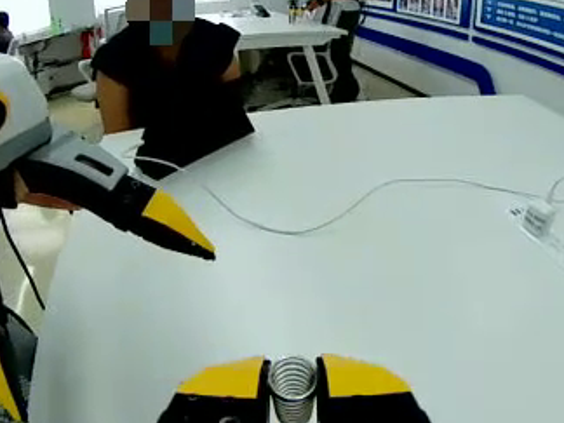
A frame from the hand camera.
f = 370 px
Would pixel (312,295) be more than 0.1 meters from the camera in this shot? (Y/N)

Y

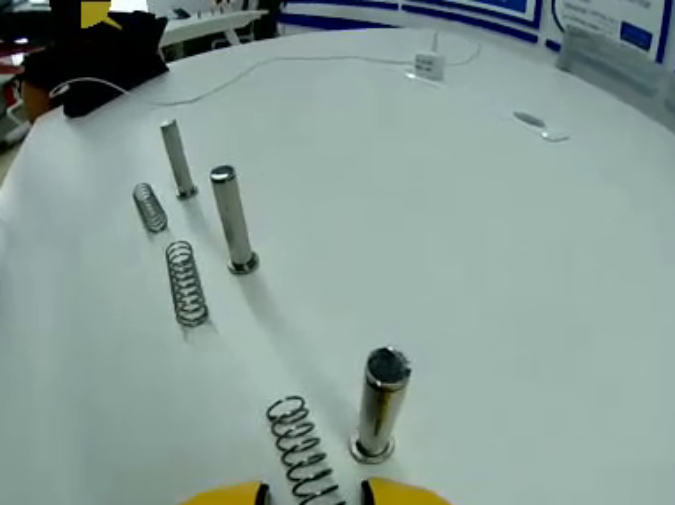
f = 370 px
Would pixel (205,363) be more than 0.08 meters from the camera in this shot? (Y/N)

Y

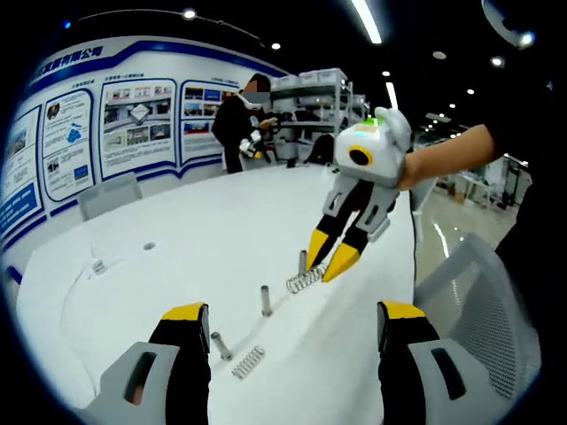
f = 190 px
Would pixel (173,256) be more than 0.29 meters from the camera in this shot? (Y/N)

Y

